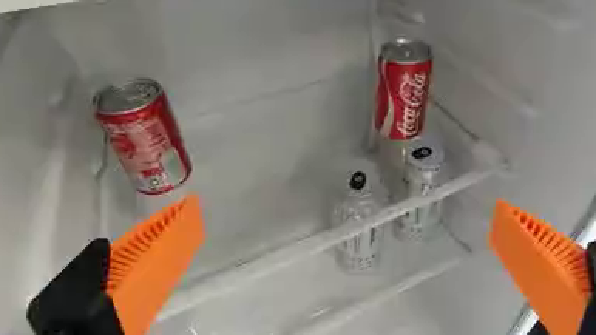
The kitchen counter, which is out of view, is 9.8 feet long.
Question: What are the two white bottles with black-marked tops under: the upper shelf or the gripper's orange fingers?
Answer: The upper shelf

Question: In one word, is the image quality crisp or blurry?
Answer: Blurry

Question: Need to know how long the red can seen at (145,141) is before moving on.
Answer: 11.0 centimetres

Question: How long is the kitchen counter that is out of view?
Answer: The kitchen counter is 9.8 feet long.

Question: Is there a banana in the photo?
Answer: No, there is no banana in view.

